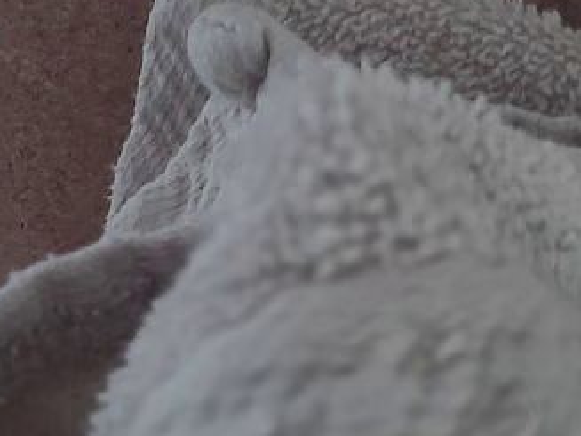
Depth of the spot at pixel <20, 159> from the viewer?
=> 175 mm
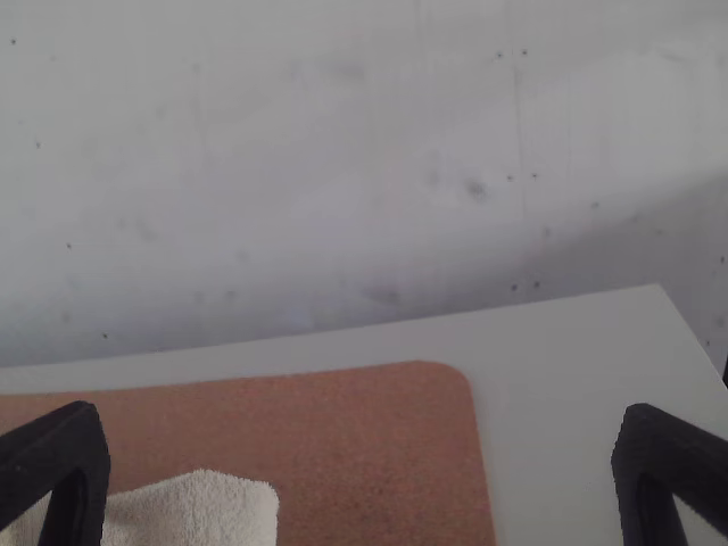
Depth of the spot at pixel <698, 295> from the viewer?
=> 1041 mm
